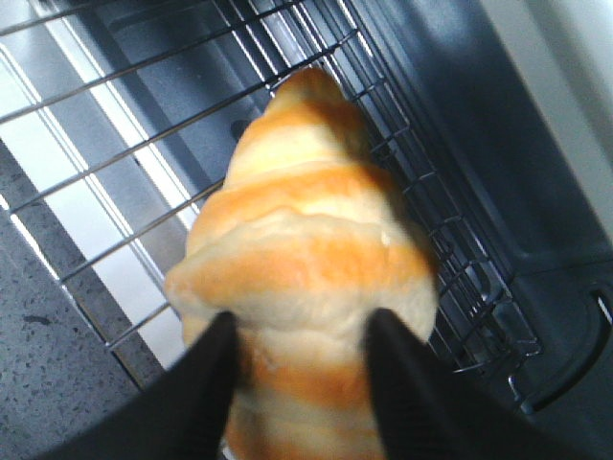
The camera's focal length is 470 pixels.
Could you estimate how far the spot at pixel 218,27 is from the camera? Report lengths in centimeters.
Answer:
23.4
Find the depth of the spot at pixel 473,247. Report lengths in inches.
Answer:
11.7
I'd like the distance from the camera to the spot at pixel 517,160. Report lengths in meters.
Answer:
0.269
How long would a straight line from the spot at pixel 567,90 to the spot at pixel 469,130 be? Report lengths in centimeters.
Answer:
21.1
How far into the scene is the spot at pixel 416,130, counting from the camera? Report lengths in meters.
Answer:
0.292
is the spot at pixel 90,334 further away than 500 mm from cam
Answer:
No.
